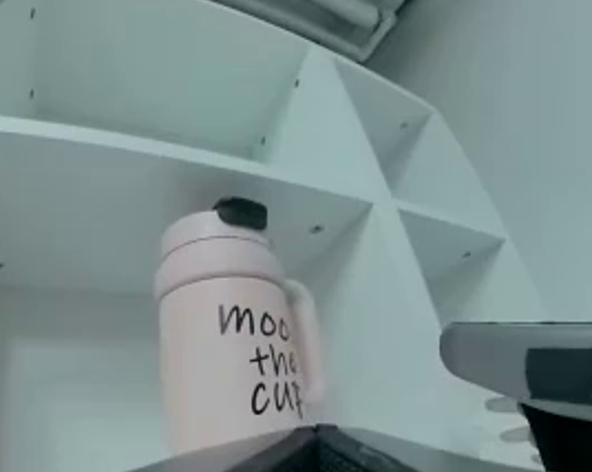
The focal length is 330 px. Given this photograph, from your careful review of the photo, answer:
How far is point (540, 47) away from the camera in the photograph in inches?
28.81

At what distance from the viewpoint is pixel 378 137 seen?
2.157 feet

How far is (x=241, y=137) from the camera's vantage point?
61.3 centimetres

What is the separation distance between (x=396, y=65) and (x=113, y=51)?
1.076m

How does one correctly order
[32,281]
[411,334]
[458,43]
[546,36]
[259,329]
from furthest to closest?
[458,43], [546,36], [32,281], [411,334], [259,329]

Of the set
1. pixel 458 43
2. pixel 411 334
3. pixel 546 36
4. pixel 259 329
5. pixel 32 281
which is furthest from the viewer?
pixel 458 43

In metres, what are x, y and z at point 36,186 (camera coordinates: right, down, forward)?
(-0.200, -0.041, 0.225)

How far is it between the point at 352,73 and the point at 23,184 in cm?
49.1

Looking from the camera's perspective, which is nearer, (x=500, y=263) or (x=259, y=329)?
(x=259, y=329)

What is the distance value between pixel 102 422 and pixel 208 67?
0.499 meters

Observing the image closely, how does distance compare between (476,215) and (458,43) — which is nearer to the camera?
(476,215)

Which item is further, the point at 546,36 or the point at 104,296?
the point at 546,36

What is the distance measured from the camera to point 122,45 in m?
0.430

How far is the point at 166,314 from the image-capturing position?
0.652 feet

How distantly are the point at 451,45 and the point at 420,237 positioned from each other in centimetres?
94.0

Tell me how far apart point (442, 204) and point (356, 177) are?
290mm

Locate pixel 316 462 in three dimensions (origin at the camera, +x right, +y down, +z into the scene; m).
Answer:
(0.006, 0.073, 0.094)

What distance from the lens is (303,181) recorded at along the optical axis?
0.293 m

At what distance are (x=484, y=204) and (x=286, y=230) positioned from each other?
35.3cm

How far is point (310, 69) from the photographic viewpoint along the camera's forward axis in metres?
0.475

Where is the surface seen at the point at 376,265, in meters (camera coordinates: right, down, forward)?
(0.075, 0.027, 0.304)

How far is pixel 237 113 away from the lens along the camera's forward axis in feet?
1.866

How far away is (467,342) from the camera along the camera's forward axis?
0.132m
